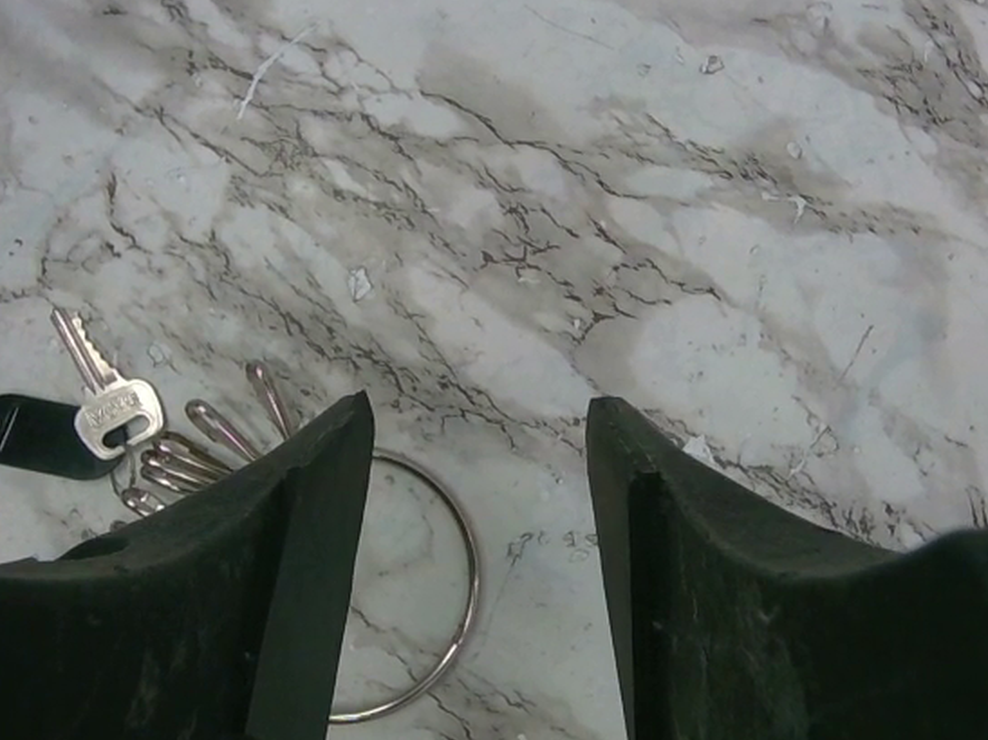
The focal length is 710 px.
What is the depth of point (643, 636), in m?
0.093
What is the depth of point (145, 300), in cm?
23.2
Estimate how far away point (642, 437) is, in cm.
11.6
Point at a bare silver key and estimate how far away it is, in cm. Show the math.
Pixel: (120, 403)
Opposite edges: (66, 311), (132, 444)
Apparent span = sqrt((132 - 66)^2 + (444 - 311)^2) = 148 px
True span ≈ 4.9 cm
Depth = focal length * true span / apparent span = 710 * 4.9 / 148 = 23.5 cm
